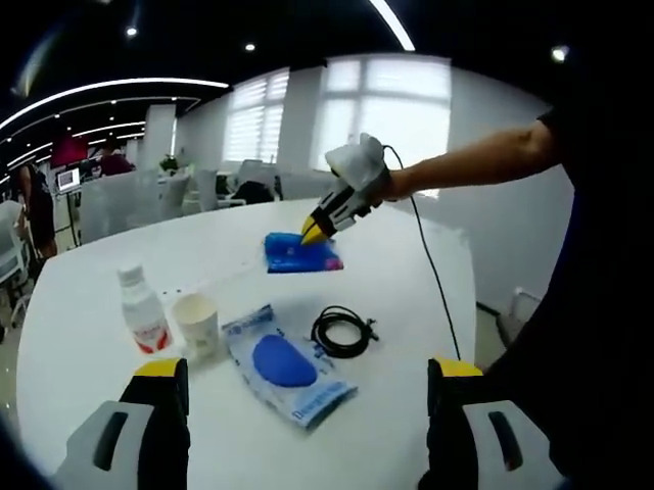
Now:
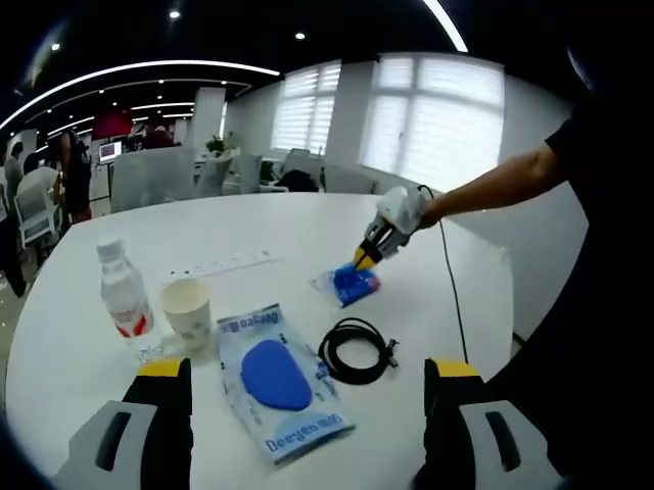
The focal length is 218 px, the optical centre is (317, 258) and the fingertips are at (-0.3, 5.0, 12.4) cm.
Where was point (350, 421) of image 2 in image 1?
[352, 384]
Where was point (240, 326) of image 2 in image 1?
[242, 327]
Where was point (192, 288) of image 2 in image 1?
[201, 301]
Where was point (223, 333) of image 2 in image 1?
[229, 336]
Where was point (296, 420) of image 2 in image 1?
[310, 391]
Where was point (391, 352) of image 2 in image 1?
[371, 329]
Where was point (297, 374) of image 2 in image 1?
[300, 357]
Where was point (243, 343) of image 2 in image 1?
[249, 341]
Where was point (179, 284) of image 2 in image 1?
[188, 299]
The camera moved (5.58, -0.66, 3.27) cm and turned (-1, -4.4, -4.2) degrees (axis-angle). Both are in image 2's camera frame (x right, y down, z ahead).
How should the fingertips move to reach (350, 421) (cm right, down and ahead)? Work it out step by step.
In image 1: (352, 384)
Lens distortion: too large to triangulate
Depth by eye ≈ 20.7 cm
Right of the camera ≈ 4.0 cm
Down from the camera ≈ 19.8 cm
From the fingertips = (right, down, depth) − fingertips = (4.0, 19.8, 20.7) − (-0.3, 5.0, 12.4) = (4.3, 14.8, 8.3) cm
Between the fingers? no
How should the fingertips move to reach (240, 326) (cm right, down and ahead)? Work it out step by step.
In image 1: (242, 327)
Lens distortion: too large to triangulate
Depth by eye ≈ 30.0 cm
Right of the camera ≈ -11.5 cm
Down from the camera ≈ 10.2 cm
From the fingertips = (right, down, depth) − fingertips = (-11.5, 10.2, 30.0) − (-0.3, 5.0, 12.4) = (-11.2, 5.2, 17.6) cm
Between the fingers? no
